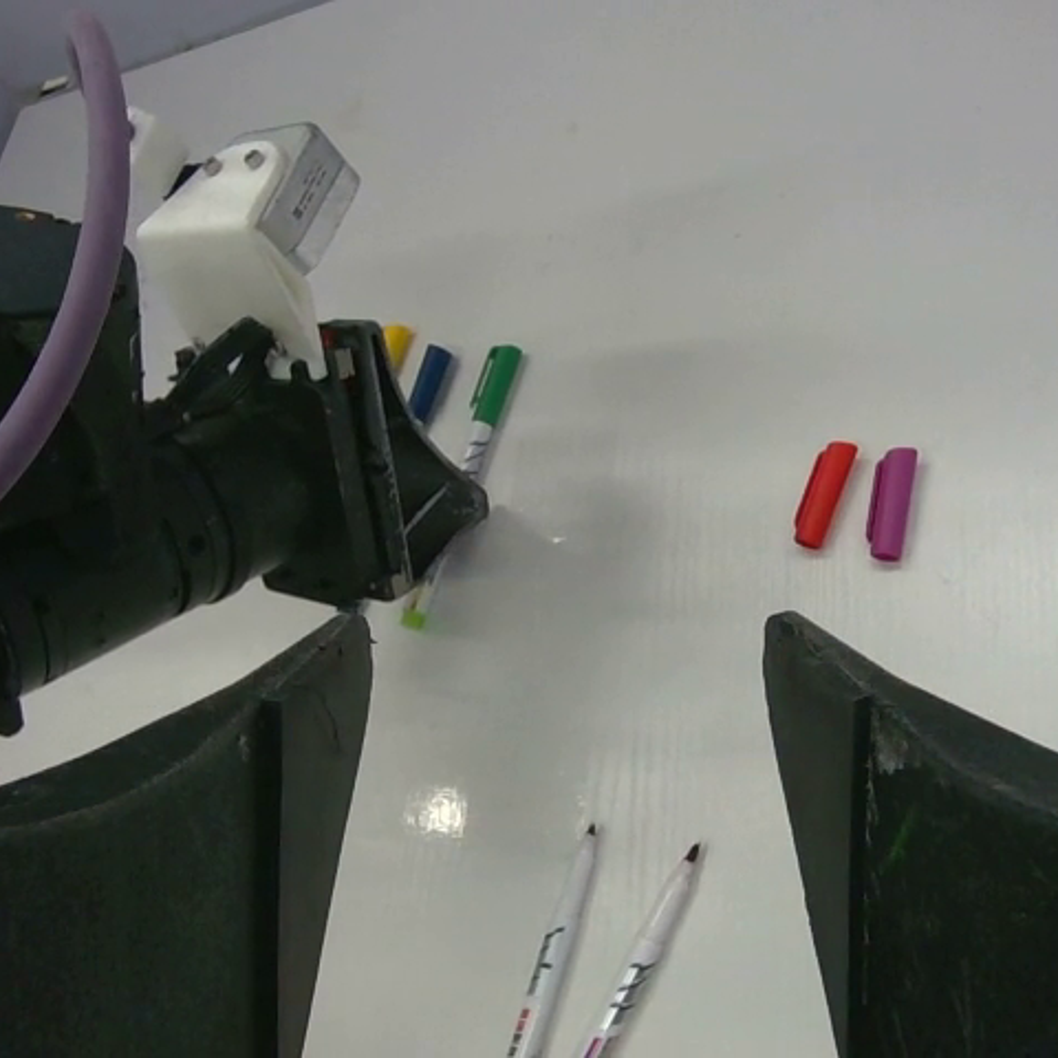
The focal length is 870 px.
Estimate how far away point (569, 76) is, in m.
0.475
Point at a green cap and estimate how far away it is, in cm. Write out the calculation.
Position in the image: (501, 369)
Edges: (482, 420), (508, 347)
Apparent size = √((508 - 482)² + (420 - 347)²) = 77 px
Physical size ≈ 3.7 cm
Depth = focal length · physical size / apparent size = 870 · 3.7 / 77 = 41.8 cm
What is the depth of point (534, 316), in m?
0.423
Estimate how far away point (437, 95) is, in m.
0.516
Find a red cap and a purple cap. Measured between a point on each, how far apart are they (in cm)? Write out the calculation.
Red cap: at (829, 474), depth ≈ 32.6 cm
Purple cap: at (893, 486), depth ≈ 31.5 cm
Offset across the image ≈ 2.1 cm
Depth offset = 32.6 - 31.5 = 1.1 cm
Straight-line distance = √(offset across the image² + depth offset²) = √(2.1² + 1.1²) = 2.4 cm
